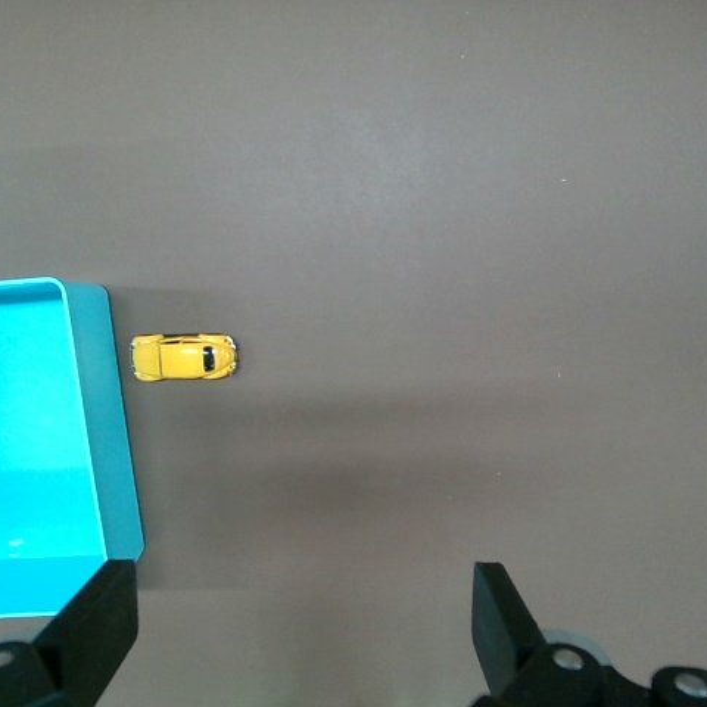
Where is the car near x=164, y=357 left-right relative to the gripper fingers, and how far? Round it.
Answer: 0.17m to the left
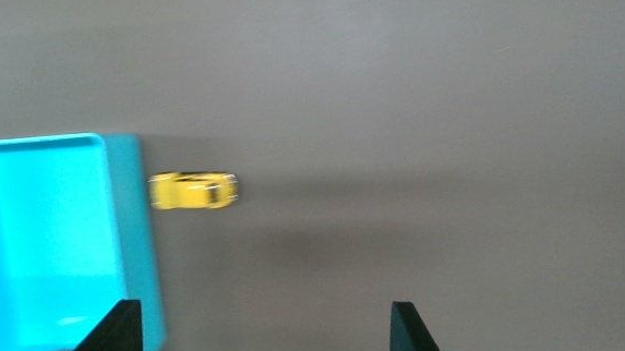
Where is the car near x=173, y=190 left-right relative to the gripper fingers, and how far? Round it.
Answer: 0.14m to the left
